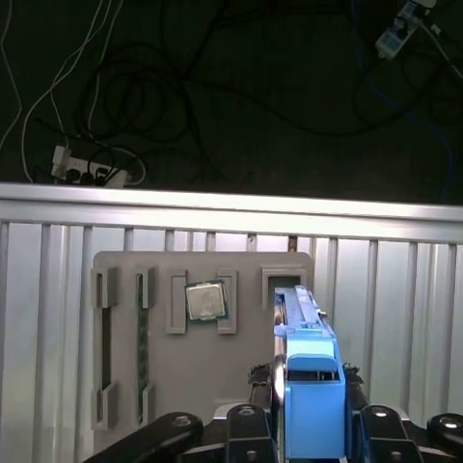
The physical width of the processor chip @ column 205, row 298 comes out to 3.5 centimeters.
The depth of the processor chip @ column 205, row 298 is 34.8 centimeters.
